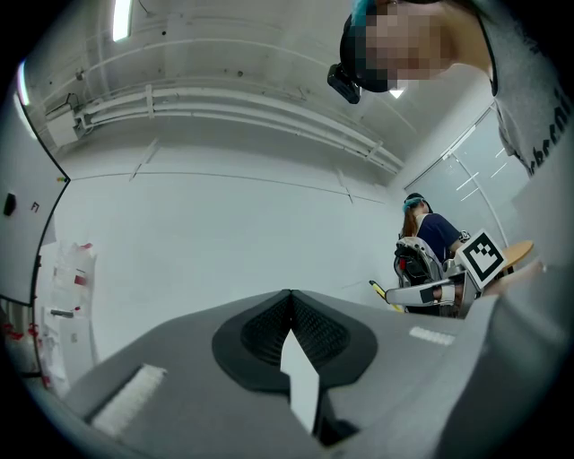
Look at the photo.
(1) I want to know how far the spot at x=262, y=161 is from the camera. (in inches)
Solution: 54.3 inches
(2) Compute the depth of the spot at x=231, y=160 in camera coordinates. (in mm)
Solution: 1238 millimeters
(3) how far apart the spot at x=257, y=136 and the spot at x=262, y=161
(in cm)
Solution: 56.1 centimeters
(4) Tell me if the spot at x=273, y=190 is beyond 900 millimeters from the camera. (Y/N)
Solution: Y
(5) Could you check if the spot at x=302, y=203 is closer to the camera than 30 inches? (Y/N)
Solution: N
